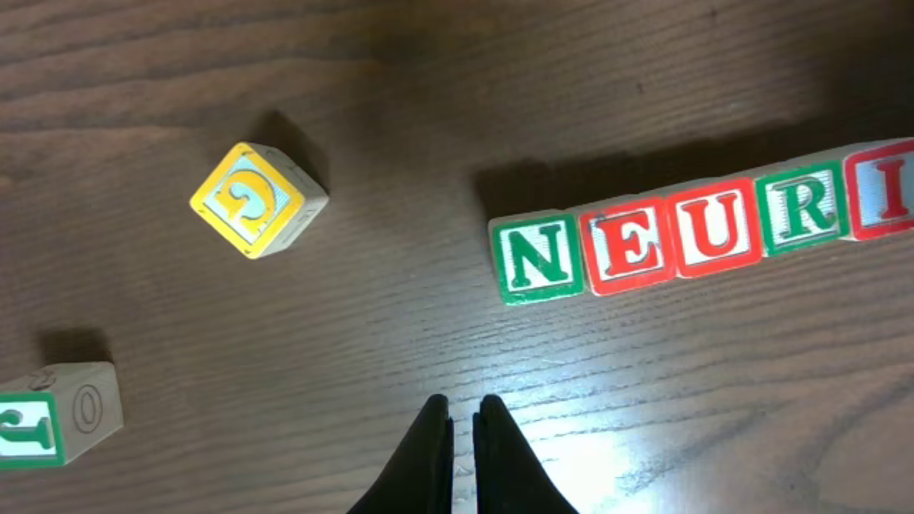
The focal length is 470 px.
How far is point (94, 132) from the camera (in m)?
0.186
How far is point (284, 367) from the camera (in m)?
0.199
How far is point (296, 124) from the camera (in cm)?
18.5
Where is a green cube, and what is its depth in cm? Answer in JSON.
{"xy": [801, 193], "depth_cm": 15.5}
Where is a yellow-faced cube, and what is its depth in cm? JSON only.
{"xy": [259, 199], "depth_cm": 15.8}
